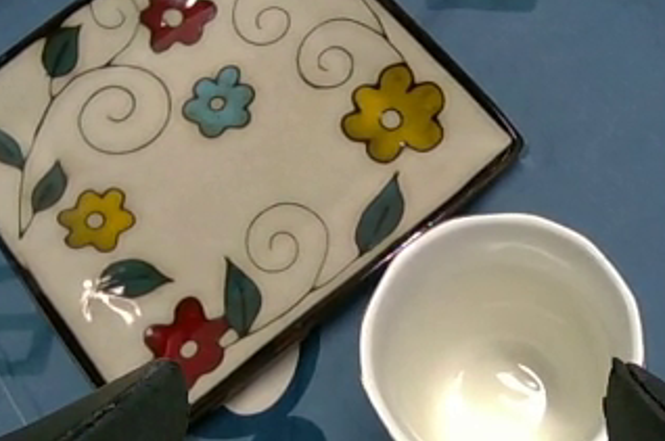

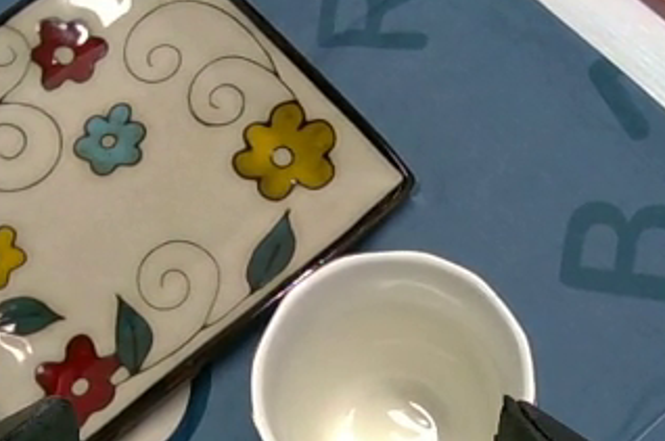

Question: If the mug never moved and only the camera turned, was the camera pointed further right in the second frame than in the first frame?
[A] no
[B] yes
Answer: B

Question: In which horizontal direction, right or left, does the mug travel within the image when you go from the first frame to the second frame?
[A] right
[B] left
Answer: B

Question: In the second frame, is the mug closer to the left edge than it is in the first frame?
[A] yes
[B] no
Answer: A

